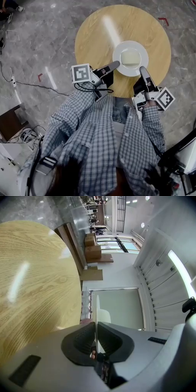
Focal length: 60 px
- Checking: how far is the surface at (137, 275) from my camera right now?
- The camera sees the surface at (137, 275) at a depth of 2.25 m.
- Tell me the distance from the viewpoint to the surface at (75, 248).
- The range from the camera to the surface at (75, 248) is 1.43 m.
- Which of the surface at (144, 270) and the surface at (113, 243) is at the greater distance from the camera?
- Of the surface at (144, 270) and the surface at (113, 243), the camera is farther from the surface at (113, 243).
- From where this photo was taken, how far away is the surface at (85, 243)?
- Seen from the camera, the surface at (85, 243) lies at a depth of 1.97 m.
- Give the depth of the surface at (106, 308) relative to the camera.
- From the lens, the surface at (106, 308) is about 2.06 m away.
